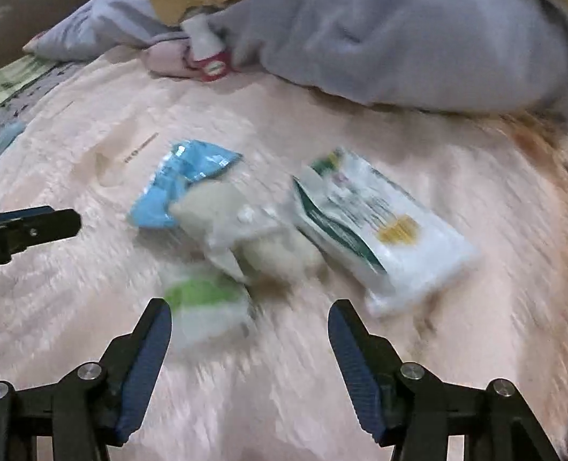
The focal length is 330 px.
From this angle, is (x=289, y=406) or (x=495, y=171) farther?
(x=495, y=171)

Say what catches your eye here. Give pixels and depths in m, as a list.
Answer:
- white pack [381,229]: 0.188 m
- wad [242,234]: 0.195 m
- green wrapper [207,304]: 0.197 m

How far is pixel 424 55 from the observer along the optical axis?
20.0cm

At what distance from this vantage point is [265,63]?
373 mm

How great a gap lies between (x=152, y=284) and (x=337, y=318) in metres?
0.18

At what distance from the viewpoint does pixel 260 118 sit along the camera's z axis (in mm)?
347

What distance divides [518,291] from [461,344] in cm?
5.0

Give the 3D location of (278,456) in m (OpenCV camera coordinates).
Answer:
(0.001, 0.112, 0.136)

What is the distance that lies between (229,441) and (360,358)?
4.17 inches

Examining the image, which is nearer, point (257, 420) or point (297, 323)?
point (257, 420)

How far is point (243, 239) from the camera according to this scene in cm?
19.4

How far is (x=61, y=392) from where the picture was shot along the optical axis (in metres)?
0.06

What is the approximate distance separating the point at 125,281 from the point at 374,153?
0.24 m

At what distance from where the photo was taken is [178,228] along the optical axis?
278 mm

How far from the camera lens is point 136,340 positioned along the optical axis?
8.6 centimetres

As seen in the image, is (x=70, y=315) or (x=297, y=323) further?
(x=70, y=315)

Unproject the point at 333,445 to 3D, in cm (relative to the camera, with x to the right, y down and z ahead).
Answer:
(2.7, 10.5, 13.6)

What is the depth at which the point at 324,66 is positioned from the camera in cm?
26.1
